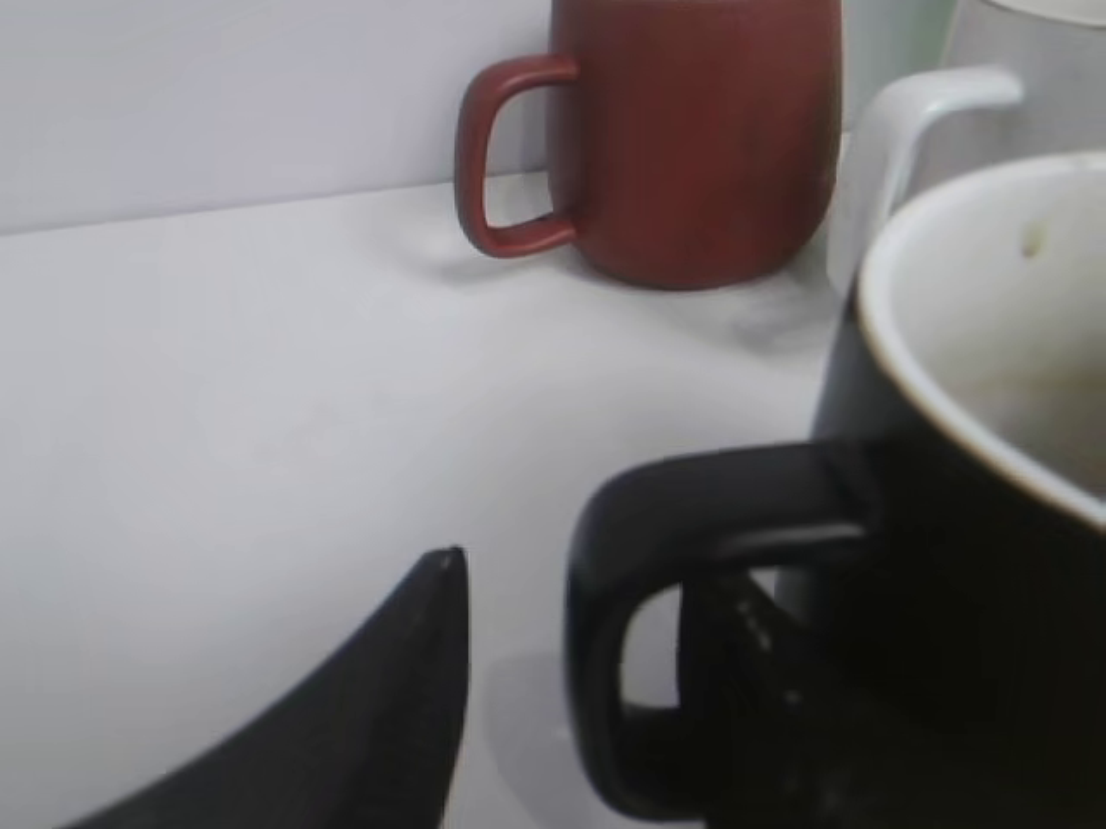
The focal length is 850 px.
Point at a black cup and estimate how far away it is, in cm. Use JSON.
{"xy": [839, 686], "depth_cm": 8.3}
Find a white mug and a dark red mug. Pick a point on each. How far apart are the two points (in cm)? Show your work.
White mug: pixel (1020, 87), depth ≈ 17.3 cm
Dark red mug: pixel (693, 128), depth ≈ 22.3 cm
Difference in the image plane ≈ 5.8 cm
Depth difference = 22.3 - 17.3 = 5.0 cm
Distance = sqrt(difference in the image plane^2 + depth difference^2) = sqrt(5.8^2 + 5.0^2) = 7.7 cm
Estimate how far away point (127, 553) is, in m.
0.18
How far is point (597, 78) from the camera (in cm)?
22.7
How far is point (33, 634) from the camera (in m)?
0.17
